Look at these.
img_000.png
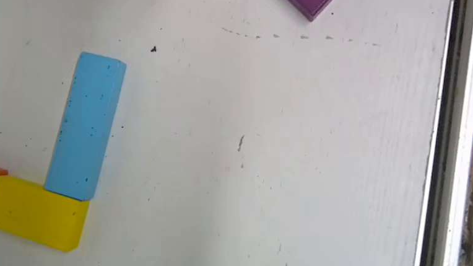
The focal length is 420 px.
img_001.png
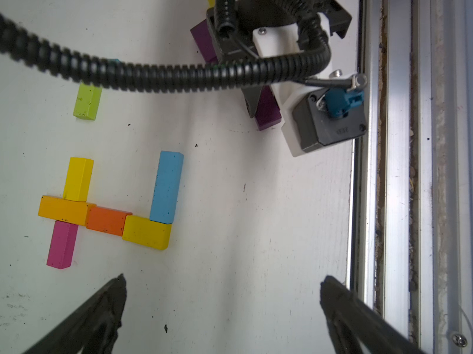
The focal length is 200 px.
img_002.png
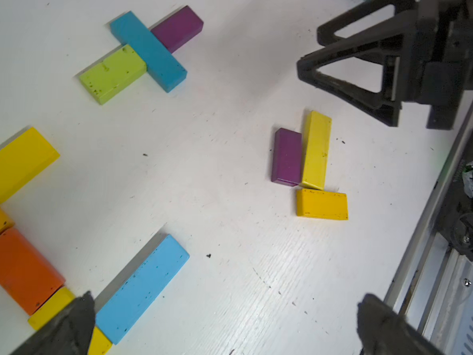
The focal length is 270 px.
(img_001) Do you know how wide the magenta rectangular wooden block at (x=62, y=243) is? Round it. About 0.03 metres.
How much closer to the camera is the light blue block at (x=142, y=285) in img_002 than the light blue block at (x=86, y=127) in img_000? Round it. 0.04 metres.
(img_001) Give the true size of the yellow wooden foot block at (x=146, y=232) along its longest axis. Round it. About 0.06 metres.
